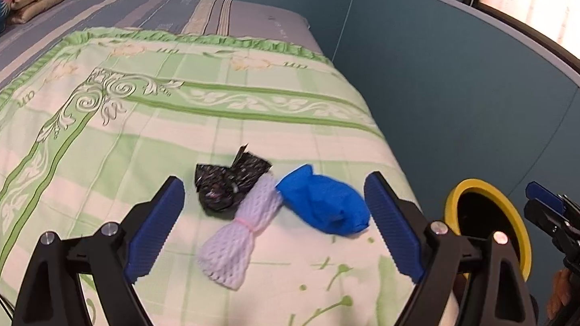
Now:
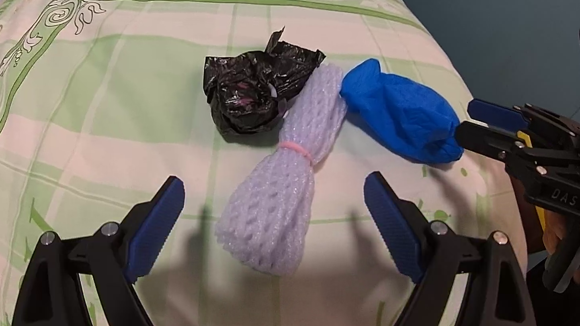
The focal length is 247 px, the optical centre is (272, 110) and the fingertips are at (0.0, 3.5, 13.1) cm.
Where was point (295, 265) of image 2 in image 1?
[238, 283]
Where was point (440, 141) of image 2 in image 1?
[339, 220]
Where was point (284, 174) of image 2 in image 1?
[233, 234]
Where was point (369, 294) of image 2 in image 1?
[285, 308]
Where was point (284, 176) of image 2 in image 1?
[232, 235]
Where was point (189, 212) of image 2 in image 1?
[182, 251]
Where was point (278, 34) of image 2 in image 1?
[244, 148]
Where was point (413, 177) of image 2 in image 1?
[324, 243]
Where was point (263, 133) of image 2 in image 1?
[227, 212]
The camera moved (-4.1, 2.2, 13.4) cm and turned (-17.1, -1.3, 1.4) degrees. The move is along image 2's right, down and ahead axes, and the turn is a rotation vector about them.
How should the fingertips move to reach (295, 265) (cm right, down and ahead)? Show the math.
Same point in image 1: (238, 283)
Lens distortion: too large to triangulate
Estimated depth ≈ 12.7 cm
Right of the camera ≈ 1.4 cm
Down from the camera ≈ 9.4 cm
From the fingertips = (right, down, depth) - fingertips = (1.4, 9.4, 12.7) - (0.0, 3.5, 13.1) = (1.4, 5.9, -0.4) cm
Between the fingers? no
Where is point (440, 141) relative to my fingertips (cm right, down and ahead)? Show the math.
Same point in image 1: (339, 220)
Lens distortion: too large to triangulate
Estimated depth ≈ 16.3 cm
Right of the camera ≈ 13.3 cm
Down from the camera ≈ 2.5 cm
From the fingertips = (right, down, depth) - fingertips = (13.3, 2.5, 16.3) - (0.0, 3.5, 13.1) = (13.3, -1.0, 3.2) cm
Between the fingers? no
